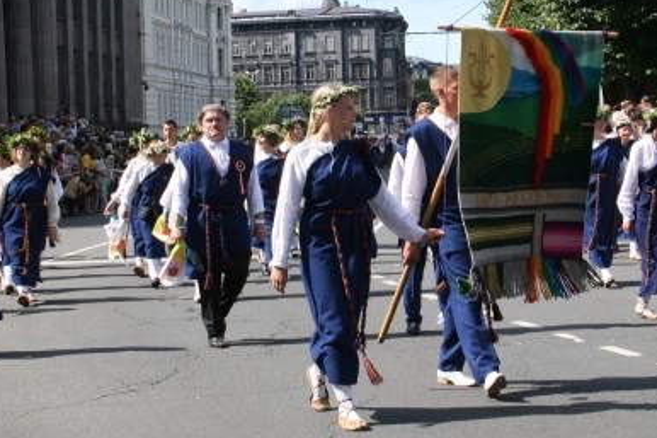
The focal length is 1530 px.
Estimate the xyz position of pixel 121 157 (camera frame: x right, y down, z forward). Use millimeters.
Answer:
(-5884, -1755, 44092)

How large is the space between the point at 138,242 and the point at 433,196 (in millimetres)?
10110

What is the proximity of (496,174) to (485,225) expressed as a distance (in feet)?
1.06

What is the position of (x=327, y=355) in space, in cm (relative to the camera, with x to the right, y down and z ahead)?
(0, 76, 865)

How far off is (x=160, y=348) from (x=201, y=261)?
876 mm

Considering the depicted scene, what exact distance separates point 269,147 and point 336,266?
10.7m

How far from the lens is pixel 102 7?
7177cm

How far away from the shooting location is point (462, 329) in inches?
369

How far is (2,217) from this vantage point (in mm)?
17522

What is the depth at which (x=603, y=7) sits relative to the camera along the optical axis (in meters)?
35.2

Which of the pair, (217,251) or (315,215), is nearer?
(315,215)

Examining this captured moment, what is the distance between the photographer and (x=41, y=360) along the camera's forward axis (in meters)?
12.1

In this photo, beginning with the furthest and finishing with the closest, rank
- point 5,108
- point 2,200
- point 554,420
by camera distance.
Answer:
point 5,108
point 2,200
point 554,420

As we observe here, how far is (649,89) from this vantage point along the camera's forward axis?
3774 cm

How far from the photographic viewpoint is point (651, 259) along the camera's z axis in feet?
44.6

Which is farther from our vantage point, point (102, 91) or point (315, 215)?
point (102, 91)

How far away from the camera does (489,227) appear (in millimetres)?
9397

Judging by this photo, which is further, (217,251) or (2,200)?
(2,200)

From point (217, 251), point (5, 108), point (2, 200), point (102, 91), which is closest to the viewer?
point (217, 251)

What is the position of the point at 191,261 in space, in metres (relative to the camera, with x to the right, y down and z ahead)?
(-1.17, 0.36, 13.21)

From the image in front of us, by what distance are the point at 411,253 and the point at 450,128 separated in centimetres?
93

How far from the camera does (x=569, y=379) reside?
392 inches

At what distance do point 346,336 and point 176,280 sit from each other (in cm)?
895
